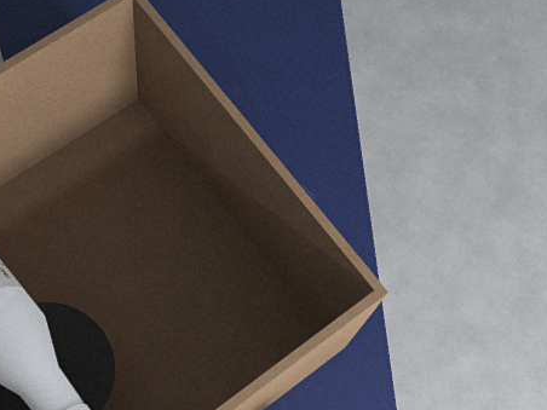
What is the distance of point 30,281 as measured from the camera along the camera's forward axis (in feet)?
2.651

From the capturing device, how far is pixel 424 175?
162.4cm

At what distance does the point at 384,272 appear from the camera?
5.096 ft

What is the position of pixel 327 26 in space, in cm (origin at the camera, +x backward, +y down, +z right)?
(-93.4, -17.2, 5.1)

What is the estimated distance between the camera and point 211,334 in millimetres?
808

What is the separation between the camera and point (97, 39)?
745 millimetres

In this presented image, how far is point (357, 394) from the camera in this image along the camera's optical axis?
0.806m

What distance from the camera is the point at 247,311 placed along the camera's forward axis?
81.9 centimetres

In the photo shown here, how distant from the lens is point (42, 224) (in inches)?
32.59

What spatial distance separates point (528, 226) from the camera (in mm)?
1610
